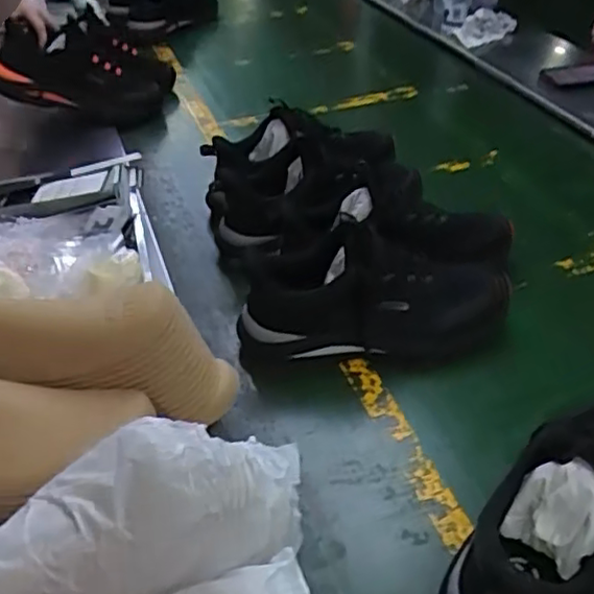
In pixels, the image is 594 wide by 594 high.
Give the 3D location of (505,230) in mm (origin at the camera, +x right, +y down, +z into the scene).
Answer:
(264, -85, 853)

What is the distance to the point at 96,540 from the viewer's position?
41.7 centimetres

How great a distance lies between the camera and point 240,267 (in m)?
0.760

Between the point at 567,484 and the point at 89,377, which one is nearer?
the point at 567,484

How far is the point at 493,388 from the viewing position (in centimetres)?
76.0

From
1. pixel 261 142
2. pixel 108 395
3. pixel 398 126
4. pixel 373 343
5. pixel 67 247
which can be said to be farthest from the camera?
pixel 398 126

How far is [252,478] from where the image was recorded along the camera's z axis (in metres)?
0.499

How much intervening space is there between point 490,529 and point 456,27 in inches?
44.28

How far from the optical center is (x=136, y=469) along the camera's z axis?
42.7 cm

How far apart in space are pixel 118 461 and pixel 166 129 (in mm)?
945

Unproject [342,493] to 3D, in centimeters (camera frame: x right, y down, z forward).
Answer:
(4.4, 18.9, 65.5)

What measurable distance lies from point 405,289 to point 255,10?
1.065m

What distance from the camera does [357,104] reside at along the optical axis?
4.067 feet

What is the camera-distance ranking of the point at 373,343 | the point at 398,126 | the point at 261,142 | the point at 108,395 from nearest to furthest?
1. the point at 108,395
2. the point at 373,343
3. the point at 261,142
4. the point at 398,126

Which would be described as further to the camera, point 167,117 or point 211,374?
point 167,117

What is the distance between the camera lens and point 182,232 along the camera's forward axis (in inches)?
39.03

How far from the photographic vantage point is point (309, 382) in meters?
0.766

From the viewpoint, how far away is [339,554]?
606 millimetres

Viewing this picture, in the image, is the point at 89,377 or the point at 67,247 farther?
the point at 67,247

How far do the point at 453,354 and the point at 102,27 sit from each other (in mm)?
2005

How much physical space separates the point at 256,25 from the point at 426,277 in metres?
1.153

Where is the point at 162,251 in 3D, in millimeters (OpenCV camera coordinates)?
(-201, -69, 990)

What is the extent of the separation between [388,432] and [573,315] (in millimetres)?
347
